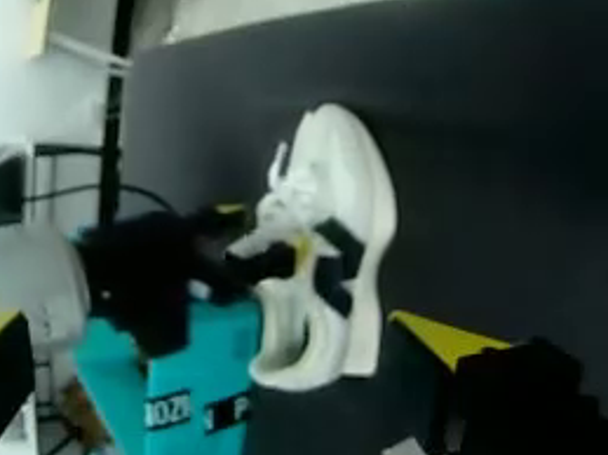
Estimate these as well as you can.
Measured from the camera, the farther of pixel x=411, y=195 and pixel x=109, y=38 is pixel x=109, y=38.
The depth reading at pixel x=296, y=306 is 482 millimeters.
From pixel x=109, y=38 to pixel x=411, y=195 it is 3154 millimeters.
